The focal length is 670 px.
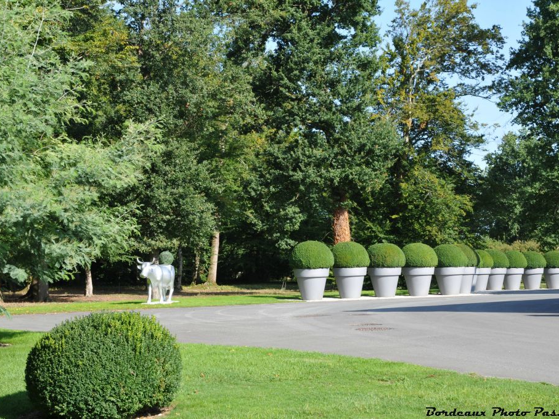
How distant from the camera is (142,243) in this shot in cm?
2813

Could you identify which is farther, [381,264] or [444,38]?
[444,38]

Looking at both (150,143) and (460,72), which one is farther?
(460,72)

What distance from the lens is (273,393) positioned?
7625 mm

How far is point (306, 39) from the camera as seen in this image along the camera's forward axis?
32.7 meters

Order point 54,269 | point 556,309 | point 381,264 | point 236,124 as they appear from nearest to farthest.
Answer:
point 54,269 < point 556,309 < point 381,264 < point 236,124

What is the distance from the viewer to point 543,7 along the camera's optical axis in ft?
128

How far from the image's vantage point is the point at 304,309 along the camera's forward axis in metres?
20.1

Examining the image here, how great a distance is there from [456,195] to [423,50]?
8875 mm

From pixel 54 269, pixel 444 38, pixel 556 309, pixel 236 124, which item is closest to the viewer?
pixel 54 269

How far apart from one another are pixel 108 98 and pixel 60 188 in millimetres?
17473

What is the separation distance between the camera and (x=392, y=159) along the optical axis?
3560cm

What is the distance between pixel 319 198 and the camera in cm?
3413

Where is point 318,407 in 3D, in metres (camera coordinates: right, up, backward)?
(0.39, -2.00, -6.75)

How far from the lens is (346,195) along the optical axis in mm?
33649

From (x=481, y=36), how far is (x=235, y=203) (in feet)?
57.3

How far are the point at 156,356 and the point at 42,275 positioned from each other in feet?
20.9

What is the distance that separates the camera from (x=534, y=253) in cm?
3395

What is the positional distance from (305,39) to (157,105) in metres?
8.96

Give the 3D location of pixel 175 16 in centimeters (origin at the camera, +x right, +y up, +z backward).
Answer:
(-440, 820, -2825)

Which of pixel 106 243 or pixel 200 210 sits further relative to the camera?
pixel 200 210

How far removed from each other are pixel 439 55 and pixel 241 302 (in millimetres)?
21806

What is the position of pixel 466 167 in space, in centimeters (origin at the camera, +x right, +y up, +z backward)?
(1126, 254, -4027)
